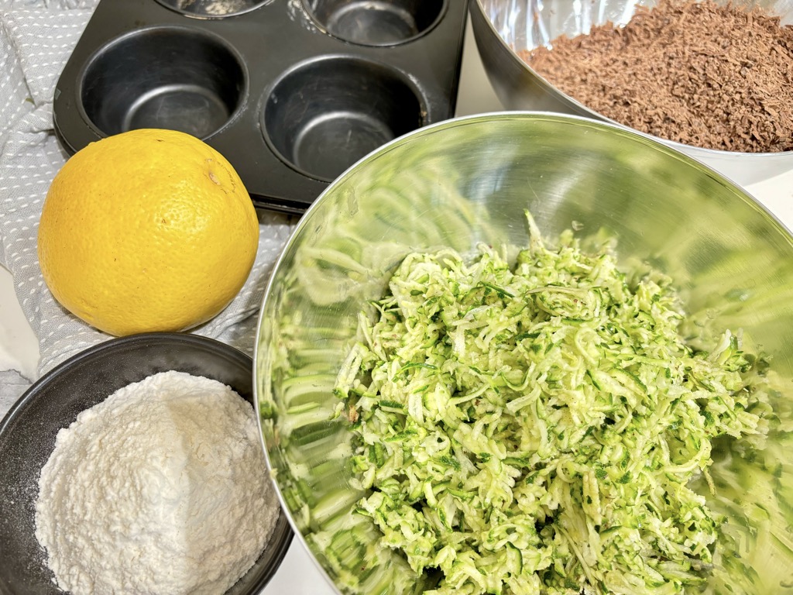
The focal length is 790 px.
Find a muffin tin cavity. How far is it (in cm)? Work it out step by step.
Pixel: (163, 83)
Opposite edges: (80, 89), (245, 77)
Span in the image = √((245 - 80)² + (89 - 77)²) = 165 px
Real span ≈ 7.8 cm
Depth = focal length × real span / span in the image = 790 × 7.8 / 165 = 37.3 cm
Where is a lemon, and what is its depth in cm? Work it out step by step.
Pixel: (145, 232)
Opposite edges: (38, 252), (255, 215)
Span in the image = √((255 - 38)² + (252 - 215)²) = 220 px
Real span ≈ 7.6 cm
Depth = focal length × real span / span in the image = 790 × 7.6 / 220 = 27.3 cm
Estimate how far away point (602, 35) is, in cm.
35.8
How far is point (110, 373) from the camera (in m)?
0.282
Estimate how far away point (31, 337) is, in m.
0.317
